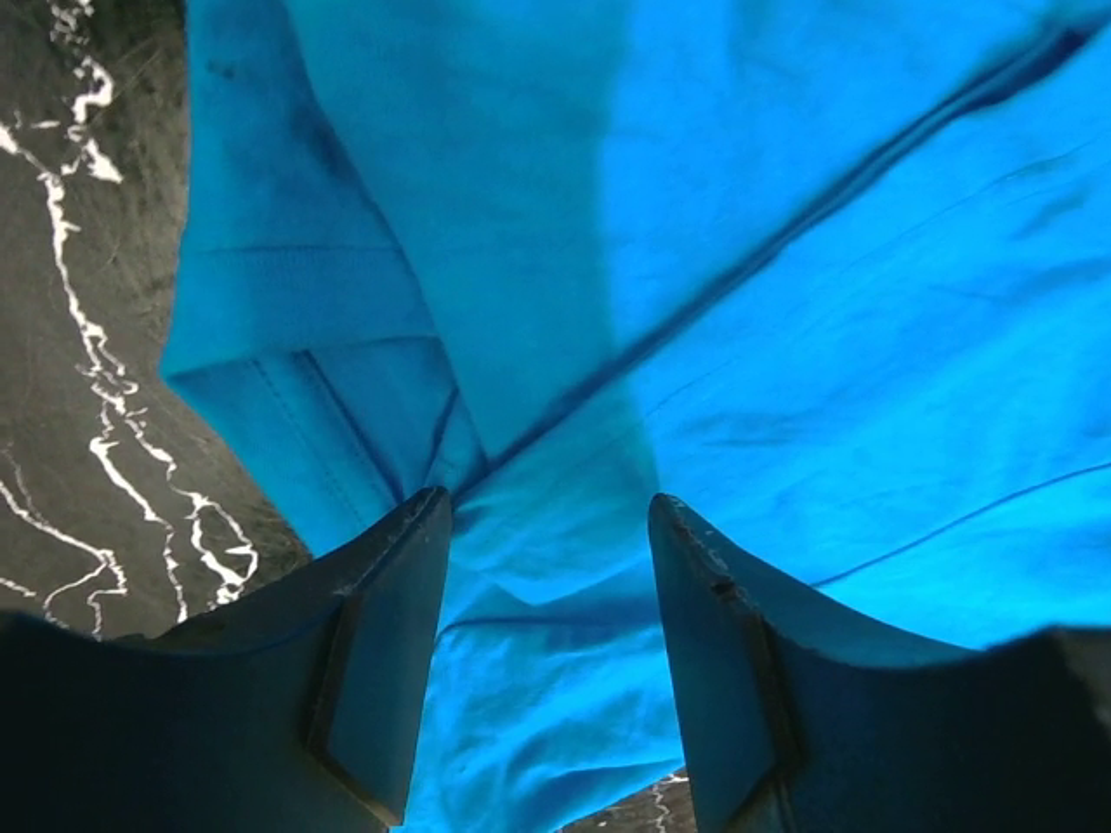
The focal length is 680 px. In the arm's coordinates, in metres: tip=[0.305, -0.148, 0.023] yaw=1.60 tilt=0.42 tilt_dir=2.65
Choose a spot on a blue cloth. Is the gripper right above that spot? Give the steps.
Blue cloth: at (552, 261)
Going straight down, the gripper lands at: (547, 505)
Gap right in the image: about 0.002 m
Gap up in the image: about 0.055 m
Image right, in the arm's axes = (cos(yaw), sin(yaw)) = (cos(1.60), sin(1.60)) = (-0.029, 1.000)
Image up, in the arm's axes = (-sin(yaw), cos(yaw)) = (-1.000, -0.029)
Move = gap right * image right + gap up * image up = 0.002 * (-0.029, 1.000) + 0.055 * (-1.000, -0.029) = (-0.055, 0.000) m
Goal = tip + move = (0.305, -0.148) + (-0.055, 0.000) = (0.250, -0.148) m
Length of the move = sqrt((-0.055)^2 + 0.000^2) = 0.055 m
Lined up (within 0.02 m)? 0.055 >= 0.02, so no
